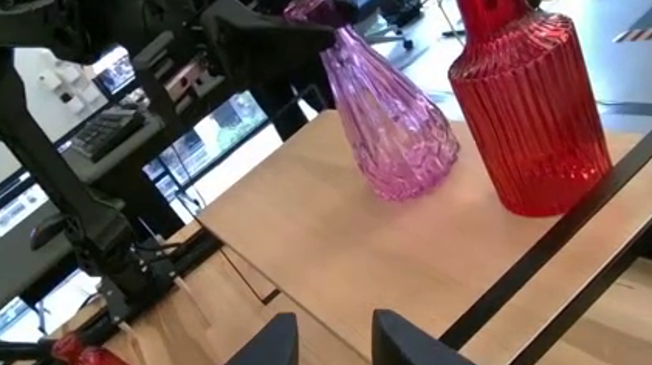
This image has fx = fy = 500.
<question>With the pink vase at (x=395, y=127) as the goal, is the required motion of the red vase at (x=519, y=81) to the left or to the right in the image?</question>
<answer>left</answer>
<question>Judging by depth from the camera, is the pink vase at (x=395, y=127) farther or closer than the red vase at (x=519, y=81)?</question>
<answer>farther</answer>
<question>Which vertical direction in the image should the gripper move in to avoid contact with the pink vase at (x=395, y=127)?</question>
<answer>down</answer>
